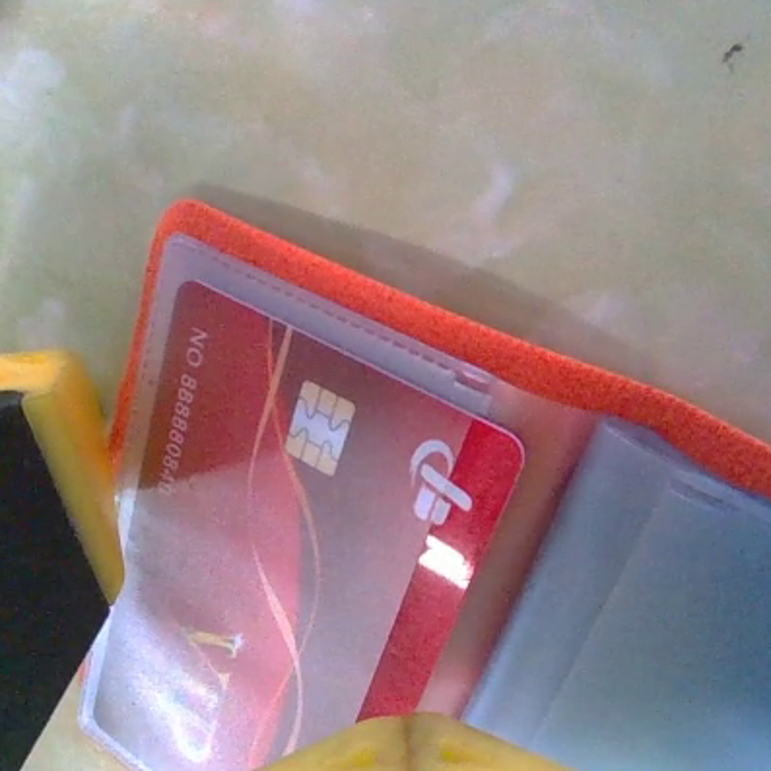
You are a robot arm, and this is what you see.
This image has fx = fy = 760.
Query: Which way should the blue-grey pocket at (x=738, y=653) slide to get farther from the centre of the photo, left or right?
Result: Right.
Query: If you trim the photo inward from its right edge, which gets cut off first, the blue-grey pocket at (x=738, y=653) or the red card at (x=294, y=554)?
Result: The blue-grey pocket.
